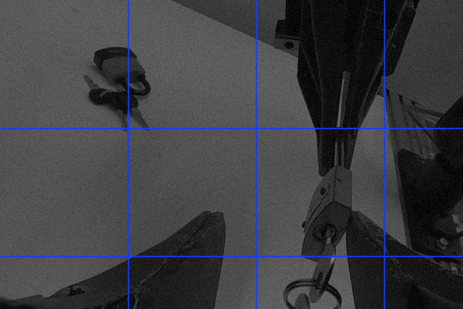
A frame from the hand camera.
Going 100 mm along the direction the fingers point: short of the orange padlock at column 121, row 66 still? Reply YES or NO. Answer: YES
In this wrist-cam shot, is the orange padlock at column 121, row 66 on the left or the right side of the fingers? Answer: left
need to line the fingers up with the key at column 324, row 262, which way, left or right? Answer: right
